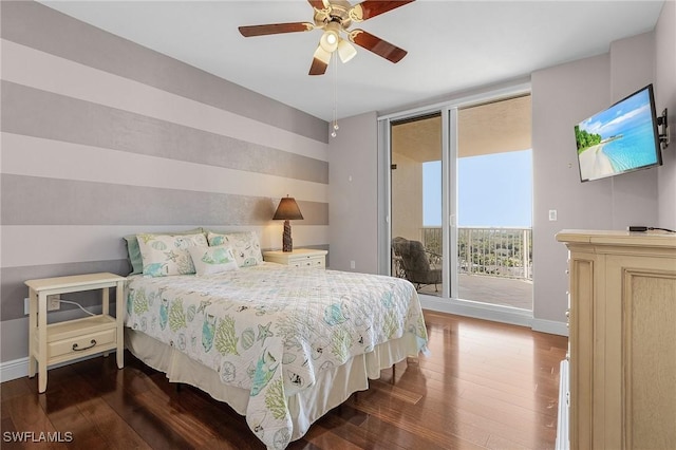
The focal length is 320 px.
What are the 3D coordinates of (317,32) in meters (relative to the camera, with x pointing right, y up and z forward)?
(-0.17, 1.62, 2.69)

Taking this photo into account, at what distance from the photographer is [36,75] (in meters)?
2.32

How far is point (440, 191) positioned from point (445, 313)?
155 centimetres

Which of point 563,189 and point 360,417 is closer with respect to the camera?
point 360,417

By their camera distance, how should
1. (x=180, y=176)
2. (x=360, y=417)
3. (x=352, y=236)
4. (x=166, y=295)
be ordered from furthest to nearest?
(x=352, y=236), (x=180, y=176), (x=166, y=295), (x=360, y=417)

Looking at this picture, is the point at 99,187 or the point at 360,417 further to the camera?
the point at 99,187

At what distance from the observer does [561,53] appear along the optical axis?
3.00 m

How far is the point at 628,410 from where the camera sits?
0.99 m

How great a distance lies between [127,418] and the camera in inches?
70.8

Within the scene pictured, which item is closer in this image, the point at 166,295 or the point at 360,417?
the point at 360,417

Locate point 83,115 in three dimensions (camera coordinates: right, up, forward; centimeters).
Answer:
(-202, 87, 255)

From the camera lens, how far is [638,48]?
272cm

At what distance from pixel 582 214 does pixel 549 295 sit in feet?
2.82

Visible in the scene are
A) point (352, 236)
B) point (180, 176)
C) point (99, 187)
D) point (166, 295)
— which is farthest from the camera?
point (352, 236)

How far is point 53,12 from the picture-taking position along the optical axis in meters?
2.40

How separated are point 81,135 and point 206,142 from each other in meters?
1.08

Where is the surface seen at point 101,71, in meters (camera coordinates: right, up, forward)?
(-1.95, 1.27, 2.65)

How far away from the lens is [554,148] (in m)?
3.25

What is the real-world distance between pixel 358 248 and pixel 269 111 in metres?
2.24

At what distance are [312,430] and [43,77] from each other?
9.97 feet

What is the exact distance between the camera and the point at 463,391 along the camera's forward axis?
212cm

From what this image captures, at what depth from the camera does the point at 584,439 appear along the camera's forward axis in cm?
106

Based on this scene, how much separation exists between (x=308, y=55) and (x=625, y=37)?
9.08 feet
